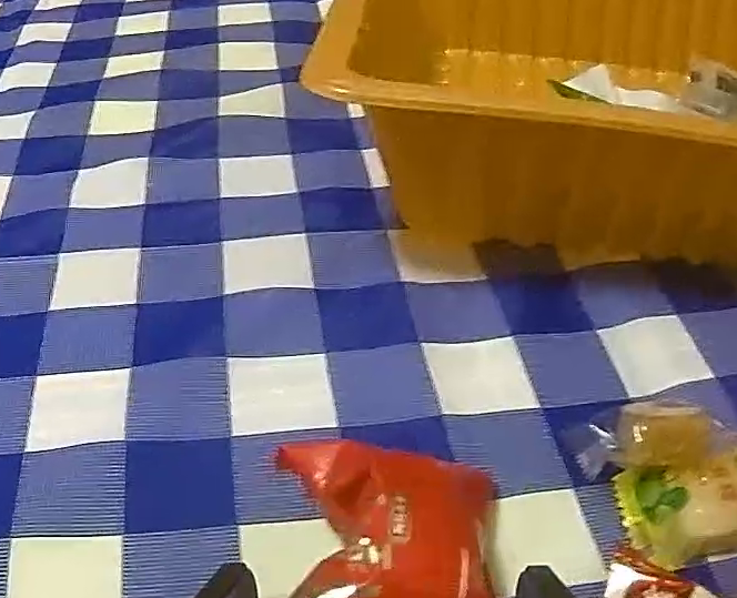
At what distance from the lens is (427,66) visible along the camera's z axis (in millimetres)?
369

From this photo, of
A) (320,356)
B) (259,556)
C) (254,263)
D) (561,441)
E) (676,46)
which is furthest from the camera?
(676,46)

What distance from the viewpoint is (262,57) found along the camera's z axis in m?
0.388

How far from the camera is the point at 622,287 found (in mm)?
259

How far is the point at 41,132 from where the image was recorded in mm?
328

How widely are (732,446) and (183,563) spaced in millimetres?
140

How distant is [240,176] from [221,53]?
118 mm

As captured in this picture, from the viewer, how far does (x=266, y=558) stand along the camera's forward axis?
18.1 cm

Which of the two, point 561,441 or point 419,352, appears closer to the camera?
point 561,441

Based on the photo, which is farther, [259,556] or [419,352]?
[419,352]

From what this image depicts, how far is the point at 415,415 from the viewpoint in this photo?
0.713ft

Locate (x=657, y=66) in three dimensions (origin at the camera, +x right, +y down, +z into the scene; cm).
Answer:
(14.2, -11.9, 38.6)

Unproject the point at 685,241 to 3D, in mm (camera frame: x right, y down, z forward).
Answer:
(104, -21, 260)

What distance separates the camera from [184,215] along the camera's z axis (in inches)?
11.17

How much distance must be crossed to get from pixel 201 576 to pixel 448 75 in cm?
26.9

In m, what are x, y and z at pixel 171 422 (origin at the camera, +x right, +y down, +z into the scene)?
(-0.052, 0.032, 0.211)

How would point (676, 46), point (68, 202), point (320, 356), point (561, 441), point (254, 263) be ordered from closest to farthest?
point (561, 441) < point (320, 356) < point (254, 263) < point (68, 202) < point (676, 46)

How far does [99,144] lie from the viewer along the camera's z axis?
320 millimetres

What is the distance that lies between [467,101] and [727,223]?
98 mm

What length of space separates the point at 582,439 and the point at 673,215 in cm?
8.4

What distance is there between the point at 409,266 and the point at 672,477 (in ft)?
0.364

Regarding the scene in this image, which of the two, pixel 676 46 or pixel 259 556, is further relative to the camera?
pixel 676 46

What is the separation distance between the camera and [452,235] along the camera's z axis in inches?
10.80
